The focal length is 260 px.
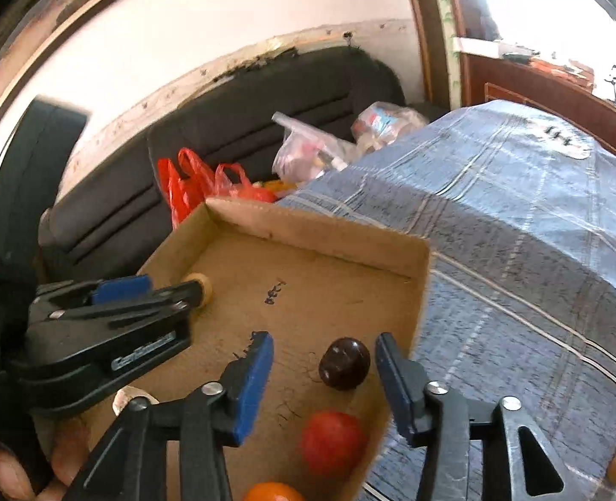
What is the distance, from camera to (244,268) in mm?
210

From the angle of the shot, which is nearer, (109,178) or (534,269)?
(534,269)

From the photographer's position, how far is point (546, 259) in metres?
0.134

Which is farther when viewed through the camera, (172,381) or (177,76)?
(177,76)

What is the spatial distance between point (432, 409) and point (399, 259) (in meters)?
0.115

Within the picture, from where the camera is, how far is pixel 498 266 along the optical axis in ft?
0.511

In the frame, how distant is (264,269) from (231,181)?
1.933 feet

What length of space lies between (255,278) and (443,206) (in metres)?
0.162

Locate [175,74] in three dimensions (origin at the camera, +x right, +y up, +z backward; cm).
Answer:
(-58.6, 77.8, -85.1)

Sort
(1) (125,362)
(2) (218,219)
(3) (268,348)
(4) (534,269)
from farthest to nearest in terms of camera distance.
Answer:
(2) (218,219)
(4) (534,269)
(3) (268,348)
(1) (125,362)

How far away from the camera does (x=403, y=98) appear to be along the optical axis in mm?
1000

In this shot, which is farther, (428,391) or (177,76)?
(177,76)

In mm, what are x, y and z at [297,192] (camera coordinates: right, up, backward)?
(-12, 64, -287)

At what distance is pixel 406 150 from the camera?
0.287 m

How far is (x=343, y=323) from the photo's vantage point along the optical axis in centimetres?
16.1

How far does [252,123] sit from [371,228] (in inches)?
34.81

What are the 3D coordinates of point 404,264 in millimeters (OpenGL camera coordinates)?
(64, -9, -166)

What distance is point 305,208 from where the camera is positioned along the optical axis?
0.259m

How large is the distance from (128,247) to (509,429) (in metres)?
1.191

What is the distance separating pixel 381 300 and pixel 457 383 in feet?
0.243

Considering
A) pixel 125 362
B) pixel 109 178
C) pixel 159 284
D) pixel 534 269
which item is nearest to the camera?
pixel 125 362

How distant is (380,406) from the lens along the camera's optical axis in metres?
0.118

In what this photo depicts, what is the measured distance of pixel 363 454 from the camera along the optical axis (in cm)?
9.0
